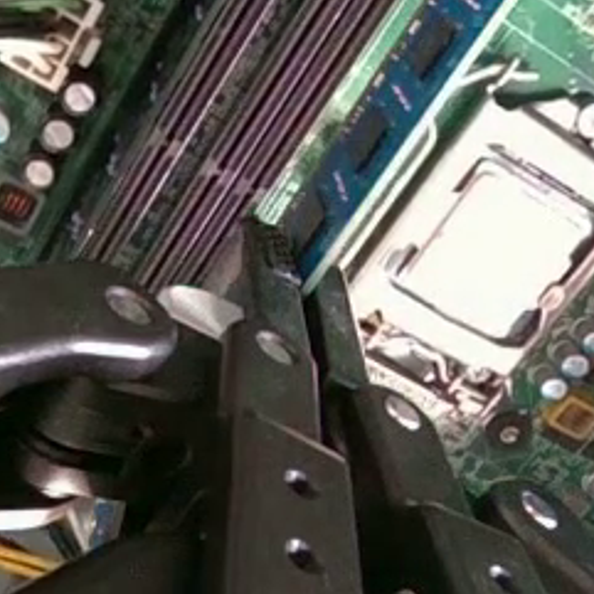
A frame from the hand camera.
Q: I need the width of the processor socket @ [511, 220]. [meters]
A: 0.054 meters
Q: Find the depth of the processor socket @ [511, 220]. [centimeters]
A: 21.0 centimeters
